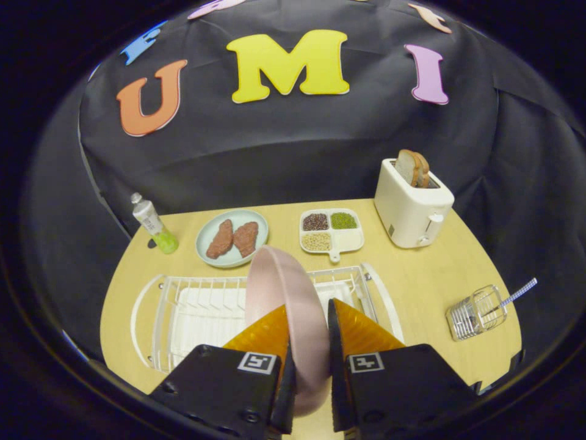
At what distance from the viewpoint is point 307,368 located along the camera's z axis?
2.66 inches

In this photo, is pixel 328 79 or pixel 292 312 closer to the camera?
pixel 292 312

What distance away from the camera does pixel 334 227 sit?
51.4 cm

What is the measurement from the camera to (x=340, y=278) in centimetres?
38.2

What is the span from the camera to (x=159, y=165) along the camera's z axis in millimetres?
567

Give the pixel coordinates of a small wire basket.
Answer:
(477, 312)

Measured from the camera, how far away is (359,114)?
50.9 centimetres

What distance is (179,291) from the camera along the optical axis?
377 mm

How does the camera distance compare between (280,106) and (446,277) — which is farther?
(280,106)

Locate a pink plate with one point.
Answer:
(280, 293)

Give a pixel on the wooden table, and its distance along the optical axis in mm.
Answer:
[421,282], 346 mm

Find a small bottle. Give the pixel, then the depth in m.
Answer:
(153, 223), 0.419 m

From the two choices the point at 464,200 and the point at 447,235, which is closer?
the point at 447,235

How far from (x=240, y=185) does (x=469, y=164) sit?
0.99 metres

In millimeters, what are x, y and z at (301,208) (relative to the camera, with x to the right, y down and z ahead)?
(25, -43, 615)

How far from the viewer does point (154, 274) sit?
44.1 cm

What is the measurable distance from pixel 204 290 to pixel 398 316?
40.8 cm

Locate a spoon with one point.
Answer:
[516,294]

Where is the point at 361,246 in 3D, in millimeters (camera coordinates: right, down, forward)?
(160, 72, 443)

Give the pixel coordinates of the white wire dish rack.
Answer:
(198,308)

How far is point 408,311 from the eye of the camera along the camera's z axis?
296 mm

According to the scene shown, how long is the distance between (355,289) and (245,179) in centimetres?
52.8

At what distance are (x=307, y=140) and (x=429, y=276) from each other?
558 millimetres
